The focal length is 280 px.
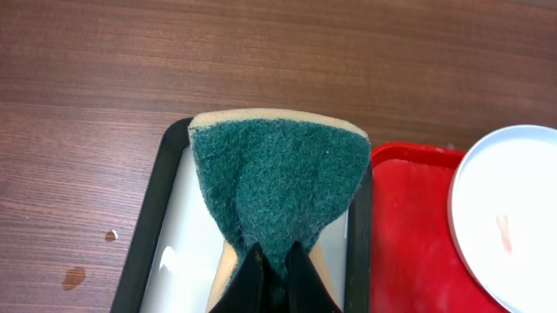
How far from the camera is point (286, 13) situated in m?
0.363

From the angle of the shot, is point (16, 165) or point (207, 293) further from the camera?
point (16, 165)

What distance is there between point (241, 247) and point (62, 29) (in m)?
0.387

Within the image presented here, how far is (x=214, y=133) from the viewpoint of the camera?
3.18 inches

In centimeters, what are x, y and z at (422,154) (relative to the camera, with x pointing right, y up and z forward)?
(14.8, 0.3, 29.1)

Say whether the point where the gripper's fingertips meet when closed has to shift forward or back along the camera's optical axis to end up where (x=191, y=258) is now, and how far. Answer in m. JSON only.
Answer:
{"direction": "forward", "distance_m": 0.152}

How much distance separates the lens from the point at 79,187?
267 millimetres

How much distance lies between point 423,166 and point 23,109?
42.4cm

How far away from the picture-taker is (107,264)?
24.4 centimetres

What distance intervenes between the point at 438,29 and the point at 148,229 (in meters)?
0.418

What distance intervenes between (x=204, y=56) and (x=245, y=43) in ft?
0.172

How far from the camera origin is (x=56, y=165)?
273mm

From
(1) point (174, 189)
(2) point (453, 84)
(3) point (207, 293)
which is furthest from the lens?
(2) point (453, 84)

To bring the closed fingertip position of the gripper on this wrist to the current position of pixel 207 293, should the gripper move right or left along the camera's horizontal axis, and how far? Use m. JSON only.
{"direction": "left", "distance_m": 0.060}

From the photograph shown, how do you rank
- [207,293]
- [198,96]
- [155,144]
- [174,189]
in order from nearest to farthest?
[207,293] → [174,189] → [155,144] → [198,96]

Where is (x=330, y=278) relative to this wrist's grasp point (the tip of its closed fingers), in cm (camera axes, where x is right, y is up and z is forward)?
(4.5, -7.2, 14.9)

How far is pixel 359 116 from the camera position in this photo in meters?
0.317

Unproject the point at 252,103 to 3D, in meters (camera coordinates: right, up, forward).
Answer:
(-0.029, 0.059, 0.313)

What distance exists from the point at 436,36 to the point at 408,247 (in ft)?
0.908

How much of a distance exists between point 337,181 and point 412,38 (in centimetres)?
35.0

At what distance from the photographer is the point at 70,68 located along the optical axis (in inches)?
12.33

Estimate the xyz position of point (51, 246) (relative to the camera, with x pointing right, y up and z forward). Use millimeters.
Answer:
(-200, -79, 246)

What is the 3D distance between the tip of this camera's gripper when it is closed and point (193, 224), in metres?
0.182

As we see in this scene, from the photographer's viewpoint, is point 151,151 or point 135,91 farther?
point 135,91

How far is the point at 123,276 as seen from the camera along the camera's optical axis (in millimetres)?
202

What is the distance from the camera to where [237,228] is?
0.295 feet
